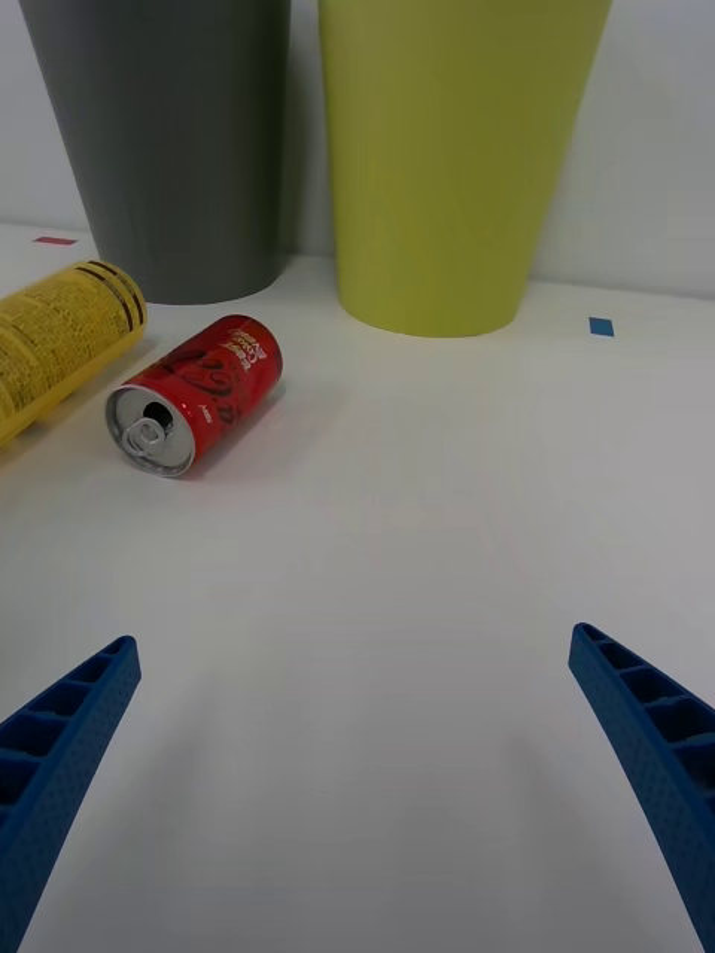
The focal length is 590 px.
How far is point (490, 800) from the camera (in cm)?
18.3
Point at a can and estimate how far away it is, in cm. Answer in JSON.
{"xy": [195, 390], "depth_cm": 29.0}
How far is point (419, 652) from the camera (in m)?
0.227
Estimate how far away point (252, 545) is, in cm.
27.0
